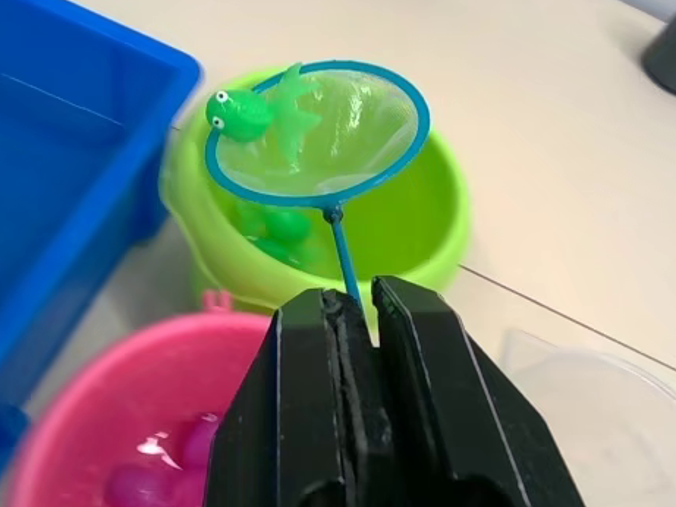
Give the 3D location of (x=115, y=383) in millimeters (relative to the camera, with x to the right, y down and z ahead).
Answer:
(-74, 43, 186)

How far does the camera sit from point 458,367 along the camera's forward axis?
0.066 meters

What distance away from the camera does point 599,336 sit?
13.54 inches

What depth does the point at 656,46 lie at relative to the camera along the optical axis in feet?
1.693

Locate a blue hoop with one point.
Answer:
[320, 129]

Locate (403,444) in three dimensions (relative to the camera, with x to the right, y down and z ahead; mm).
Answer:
(7, 21, 64)

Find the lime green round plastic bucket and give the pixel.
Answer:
(409, 232)

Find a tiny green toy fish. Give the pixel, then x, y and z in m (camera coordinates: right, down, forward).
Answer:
[242, 115], at (-0.039, -0.057, 0.238)

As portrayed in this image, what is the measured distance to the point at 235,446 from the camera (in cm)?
6.0

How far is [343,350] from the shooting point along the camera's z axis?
72 mm

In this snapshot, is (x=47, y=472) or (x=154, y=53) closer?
(x=47, y=472)

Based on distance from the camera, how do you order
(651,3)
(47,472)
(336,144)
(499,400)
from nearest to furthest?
(499,400)
(47,472)
(336,144)
(651,3)

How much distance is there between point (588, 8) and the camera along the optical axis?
1.881 ft

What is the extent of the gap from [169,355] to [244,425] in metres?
0.140

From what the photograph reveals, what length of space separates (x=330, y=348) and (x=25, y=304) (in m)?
0.139

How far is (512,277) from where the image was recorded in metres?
0.341

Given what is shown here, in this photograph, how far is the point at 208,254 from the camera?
210 mm

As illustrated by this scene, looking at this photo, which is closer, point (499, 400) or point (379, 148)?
point (499, 400)

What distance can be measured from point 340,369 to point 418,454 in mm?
14
